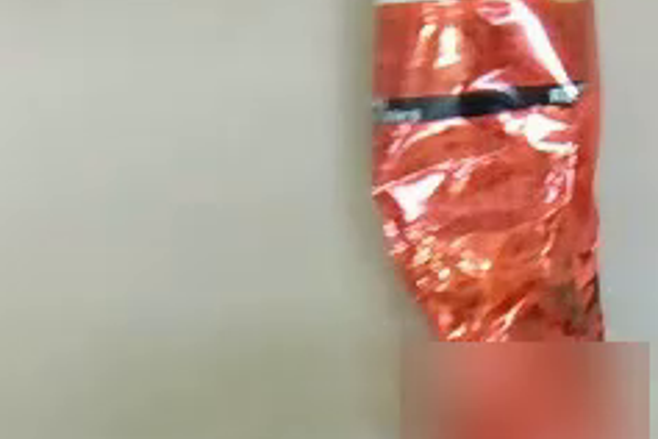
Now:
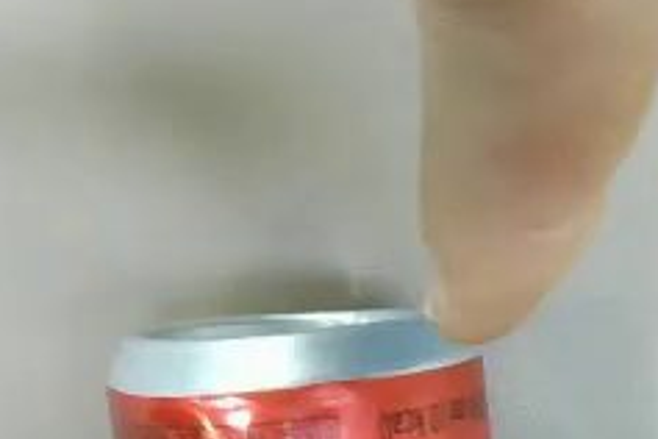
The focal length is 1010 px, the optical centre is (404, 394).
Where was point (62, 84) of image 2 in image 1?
out of view
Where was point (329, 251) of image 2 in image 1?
out of view
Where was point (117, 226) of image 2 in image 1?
out of view
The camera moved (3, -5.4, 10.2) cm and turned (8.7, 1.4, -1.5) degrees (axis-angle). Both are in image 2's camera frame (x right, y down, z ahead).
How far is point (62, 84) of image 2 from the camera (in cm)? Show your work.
Same point in image 1: out of view, so can't triangulate
Depth by eye ~ 15.0 cm
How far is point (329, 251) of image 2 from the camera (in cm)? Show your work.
Same point in image 1: out of view, so can't triangulate
Depth by eye ~ 16.0 cm
